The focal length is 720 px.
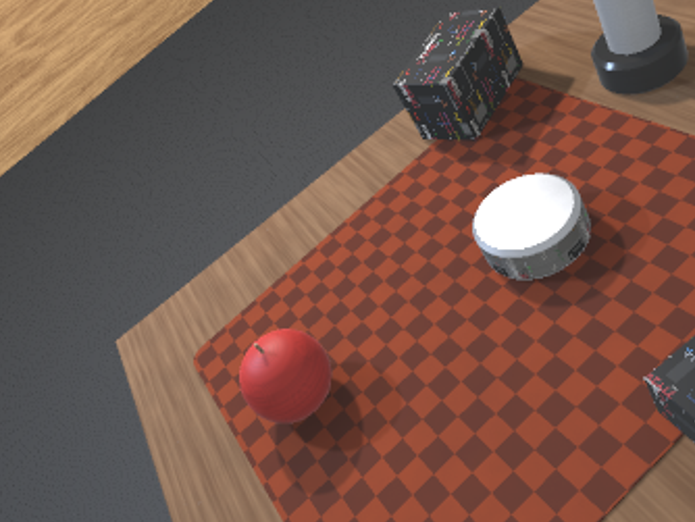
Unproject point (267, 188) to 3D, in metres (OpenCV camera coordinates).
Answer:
(-0.230, -0.211, 2.049)

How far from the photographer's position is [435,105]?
0.669 metres

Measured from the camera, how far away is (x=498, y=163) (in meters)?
0.646

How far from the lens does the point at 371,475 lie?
0.504m

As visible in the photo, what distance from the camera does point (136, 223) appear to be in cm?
229.2

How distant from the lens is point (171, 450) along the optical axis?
0.617 metres

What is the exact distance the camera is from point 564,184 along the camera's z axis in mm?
539

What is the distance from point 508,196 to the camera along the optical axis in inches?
22.06

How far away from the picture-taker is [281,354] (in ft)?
1.740

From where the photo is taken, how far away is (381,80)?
7.005 ft

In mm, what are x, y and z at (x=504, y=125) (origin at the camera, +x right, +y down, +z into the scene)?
(150, -130, 676)
